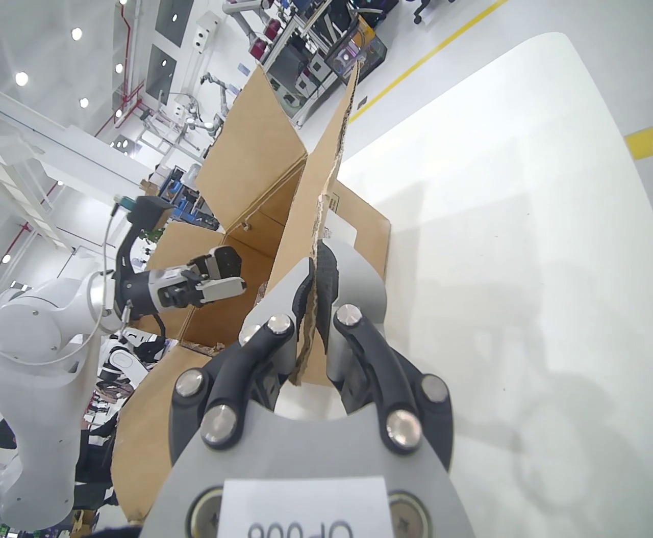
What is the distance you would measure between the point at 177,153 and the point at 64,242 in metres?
4.15

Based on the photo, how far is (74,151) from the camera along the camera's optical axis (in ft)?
18.16

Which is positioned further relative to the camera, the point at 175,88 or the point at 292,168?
the point at 175,88

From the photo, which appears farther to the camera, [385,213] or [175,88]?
[175,88]

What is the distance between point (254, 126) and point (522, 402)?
15.79 inches

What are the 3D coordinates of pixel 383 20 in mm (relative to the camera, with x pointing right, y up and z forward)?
(916, 3168, 2904)

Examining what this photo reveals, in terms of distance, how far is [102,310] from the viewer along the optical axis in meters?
0.27

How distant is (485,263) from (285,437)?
25.1 centimetres

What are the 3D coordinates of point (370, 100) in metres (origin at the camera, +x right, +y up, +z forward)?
(0.514, 1.492, 2.141)

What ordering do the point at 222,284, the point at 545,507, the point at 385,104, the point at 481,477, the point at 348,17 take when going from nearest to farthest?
the point at 545,507 → the point at 481,477 → the point at 222,284 → the point at 385,104 → the point at 348,17

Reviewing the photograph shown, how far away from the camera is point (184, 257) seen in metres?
0.50

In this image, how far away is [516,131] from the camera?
0.852ft

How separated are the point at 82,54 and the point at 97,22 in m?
0.81

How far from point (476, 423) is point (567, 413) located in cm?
6.3

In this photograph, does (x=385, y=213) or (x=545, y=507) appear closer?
(x=545, y=507)

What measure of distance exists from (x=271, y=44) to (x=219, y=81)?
7.765 feet

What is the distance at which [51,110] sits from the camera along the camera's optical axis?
5.30 meters

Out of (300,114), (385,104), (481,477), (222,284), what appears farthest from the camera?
(300,114)

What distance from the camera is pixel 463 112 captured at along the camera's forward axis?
33.9 centimetres

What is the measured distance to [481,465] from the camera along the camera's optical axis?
0.559 ft

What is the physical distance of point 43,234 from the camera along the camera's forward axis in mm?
6632

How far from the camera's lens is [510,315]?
19.8cm

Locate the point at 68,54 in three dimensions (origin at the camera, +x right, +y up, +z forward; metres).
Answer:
(-5.427, 4.723, 4.794)
